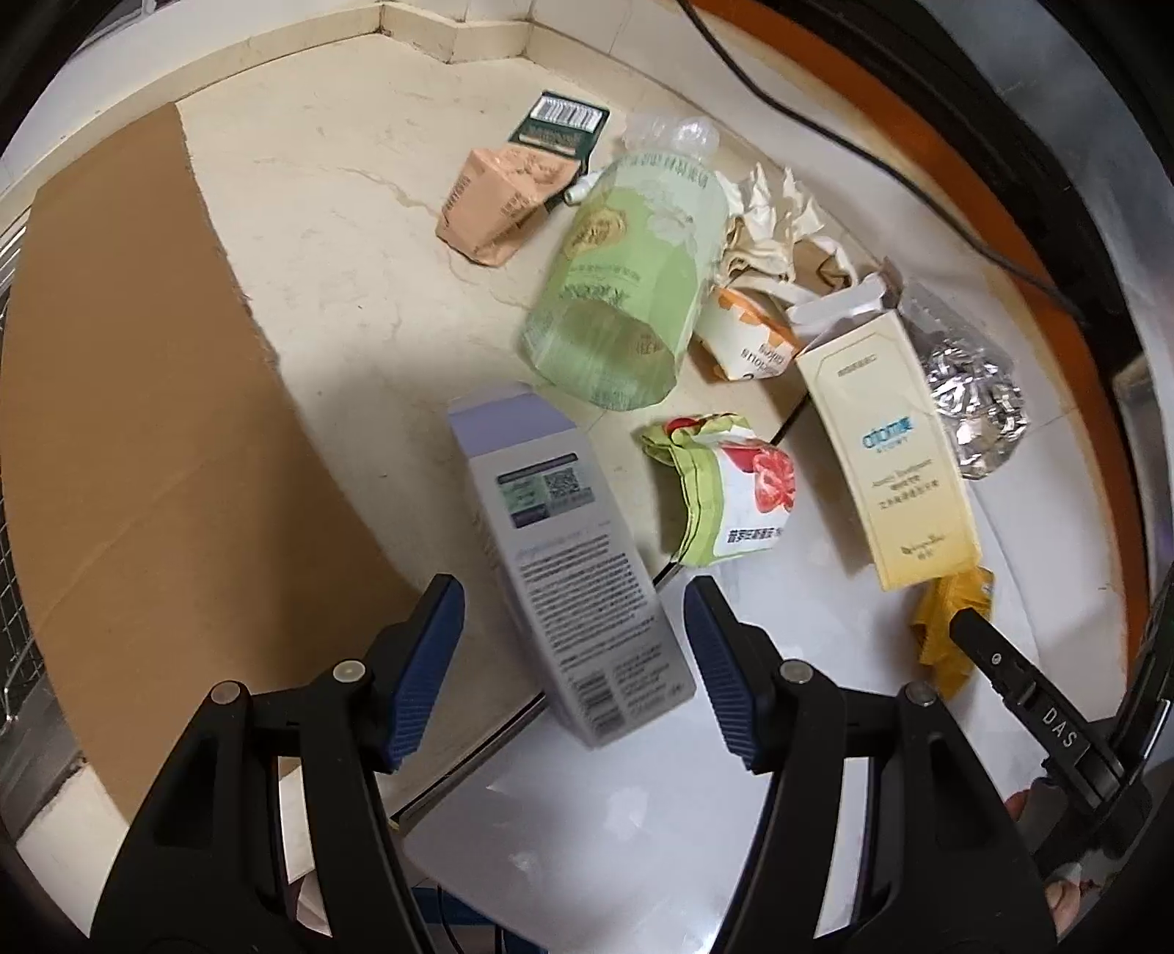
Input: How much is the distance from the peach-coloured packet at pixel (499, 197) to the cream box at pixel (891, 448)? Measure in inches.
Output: Approximately 7.3 inches.
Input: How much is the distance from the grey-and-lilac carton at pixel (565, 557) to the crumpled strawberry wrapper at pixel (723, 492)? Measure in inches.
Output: Approximately 2.4 inches.
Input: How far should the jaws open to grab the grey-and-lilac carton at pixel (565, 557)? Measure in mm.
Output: Looks like 35 millimeters.
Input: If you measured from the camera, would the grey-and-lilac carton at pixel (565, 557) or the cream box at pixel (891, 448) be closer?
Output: the grey-and-lilac carton
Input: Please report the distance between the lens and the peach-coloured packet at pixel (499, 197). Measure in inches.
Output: 6.0 inches from the camera.
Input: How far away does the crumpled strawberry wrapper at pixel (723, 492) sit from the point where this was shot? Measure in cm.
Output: Close to 14.2 centimeters.
